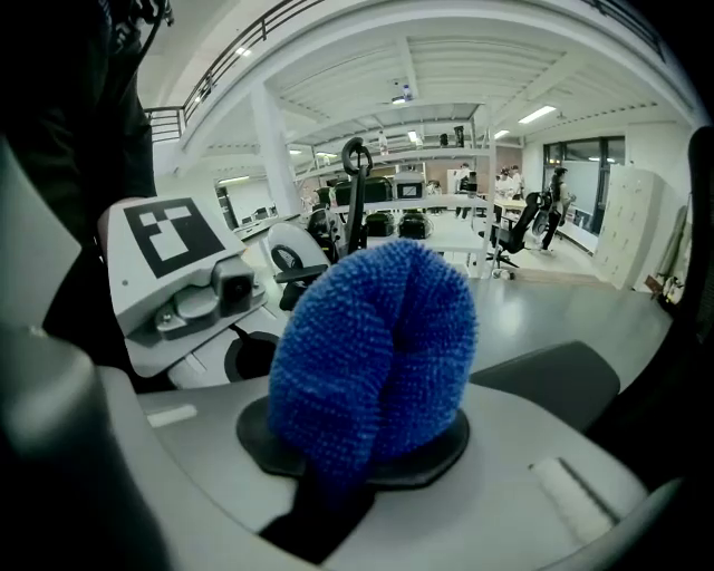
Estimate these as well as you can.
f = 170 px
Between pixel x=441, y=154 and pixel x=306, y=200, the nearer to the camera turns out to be pixel x=441, y=154.
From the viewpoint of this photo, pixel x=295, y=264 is 0.79 meters away.
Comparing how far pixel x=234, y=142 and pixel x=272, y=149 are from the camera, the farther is pixel x=234, y=142.
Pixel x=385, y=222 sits 1.83 meters from the camera.
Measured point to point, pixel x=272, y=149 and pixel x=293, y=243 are 1.56 meters apart.
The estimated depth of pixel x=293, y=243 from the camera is 0.72 meters.
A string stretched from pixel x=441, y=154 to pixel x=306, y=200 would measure 1.49 meters.
